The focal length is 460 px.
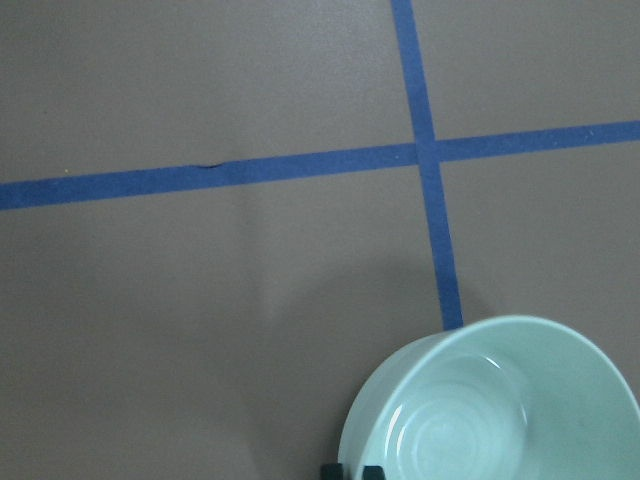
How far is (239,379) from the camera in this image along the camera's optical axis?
18.6 centimetres

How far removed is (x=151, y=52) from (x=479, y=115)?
0.471 ft

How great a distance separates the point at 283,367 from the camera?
189 mm

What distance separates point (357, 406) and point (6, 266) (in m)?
0.145

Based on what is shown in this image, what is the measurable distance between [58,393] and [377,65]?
0.604ft

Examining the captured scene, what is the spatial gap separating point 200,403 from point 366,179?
0.114m

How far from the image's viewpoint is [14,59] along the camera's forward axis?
0.570 feet

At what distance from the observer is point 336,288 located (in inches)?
7.70

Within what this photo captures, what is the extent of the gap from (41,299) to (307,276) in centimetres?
10.1

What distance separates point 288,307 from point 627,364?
169 millimetres

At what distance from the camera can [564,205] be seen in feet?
0.721

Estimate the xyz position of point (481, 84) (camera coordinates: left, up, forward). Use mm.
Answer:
(-74, 72, 213)

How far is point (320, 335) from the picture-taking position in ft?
0.634

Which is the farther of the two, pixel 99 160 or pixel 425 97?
pixel 425 97

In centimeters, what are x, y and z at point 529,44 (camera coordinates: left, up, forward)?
(-9.9, 9.4, 22.0)

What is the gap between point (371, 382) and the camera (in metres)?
0.196

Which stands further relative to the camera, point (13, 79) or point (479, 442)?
point (479, 442)

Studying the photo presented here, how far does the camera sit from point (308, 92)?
0.196m

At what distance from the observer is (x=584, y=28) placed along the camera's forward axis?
0.743ft

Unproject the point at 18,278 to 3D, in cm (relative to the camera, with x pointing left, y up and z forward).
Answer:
(11.1, -1.3, 17.1)

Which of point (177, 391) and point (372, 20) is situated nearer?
point (177, 391)
